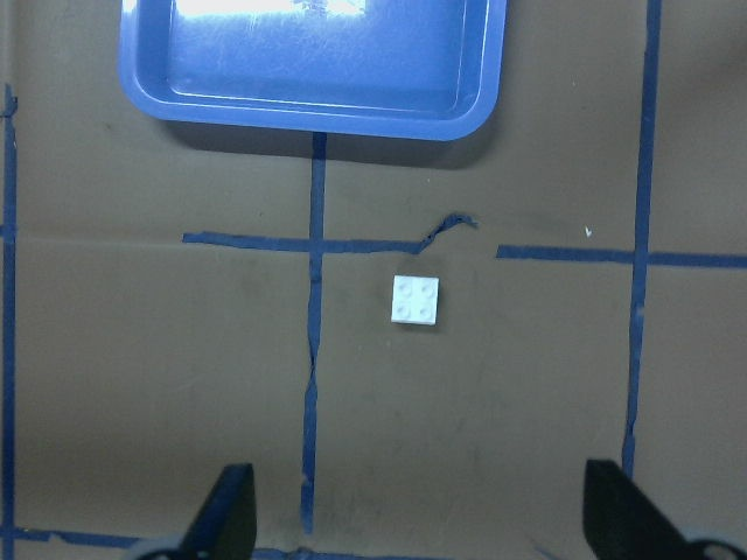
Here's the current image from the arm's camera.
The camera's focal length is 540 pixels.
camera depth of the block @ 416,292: 0.384 m.
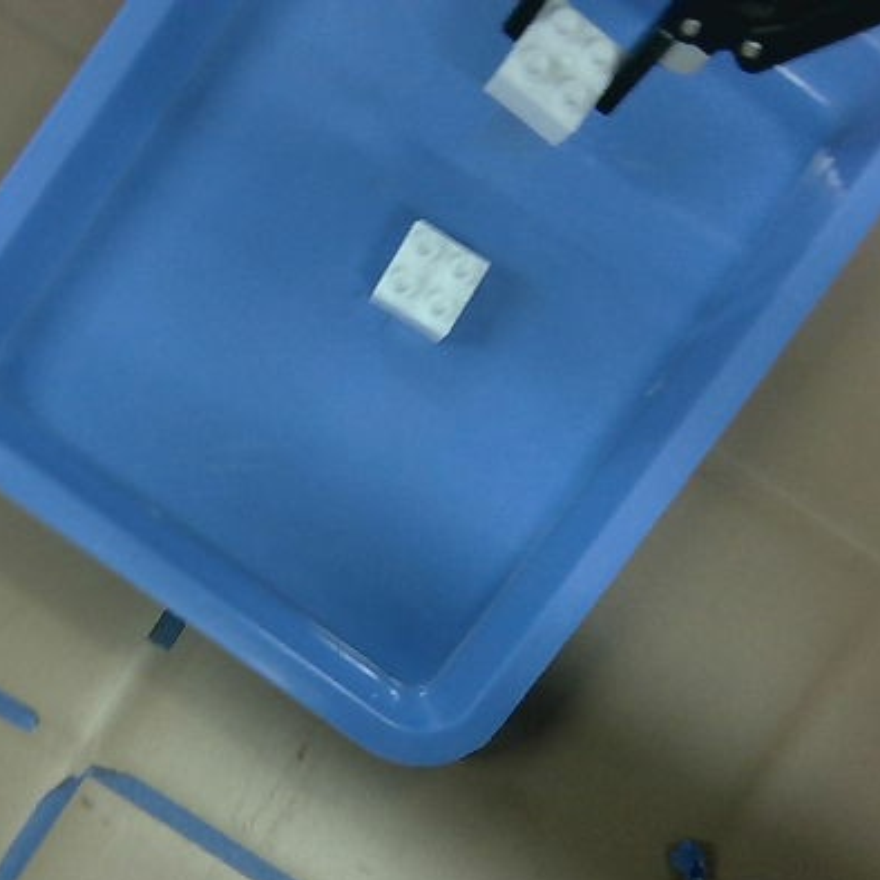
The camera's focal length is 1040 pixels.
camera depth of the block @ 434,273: 0.388 m.
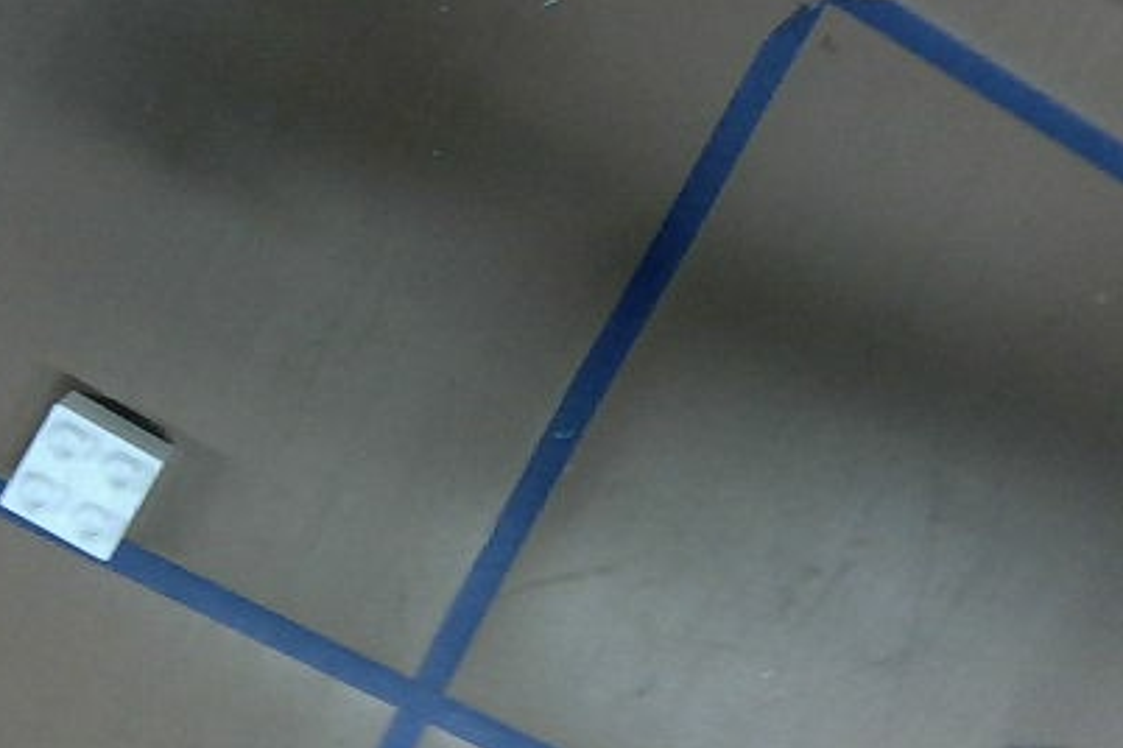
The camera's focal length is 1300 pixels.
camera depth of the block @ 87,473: 0.344 m.
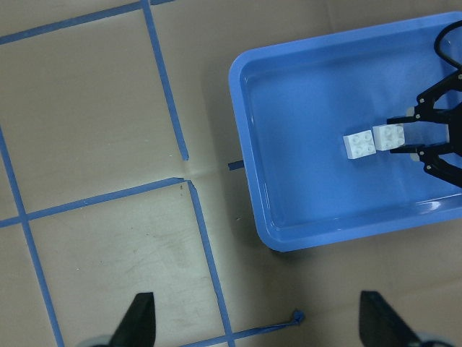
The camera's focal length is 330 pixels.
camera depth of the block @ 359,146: 0.444 m.
